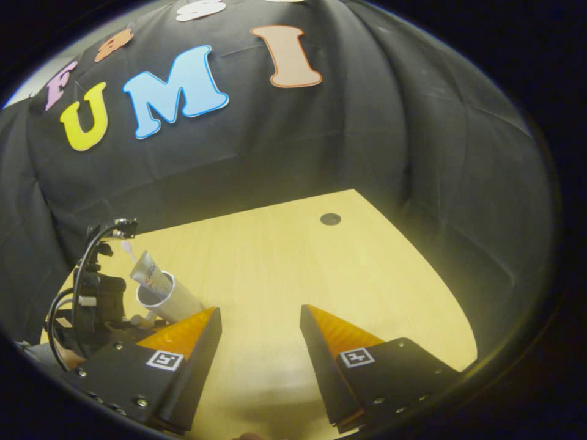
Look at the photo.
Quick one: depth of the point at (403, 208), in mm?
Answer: Around 646 mm
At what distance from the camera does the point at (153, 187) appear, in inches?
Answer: Around 22.2 in
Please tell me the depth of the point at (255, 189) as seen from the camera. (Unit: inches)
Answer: Around 23.8 in
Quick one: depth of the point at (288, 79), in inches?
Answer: Around 16.9 in
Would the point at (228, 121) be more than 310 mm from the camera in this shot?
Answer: Yep
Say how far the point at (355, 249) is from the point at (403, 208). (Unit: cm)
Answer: Around 38.3 cm
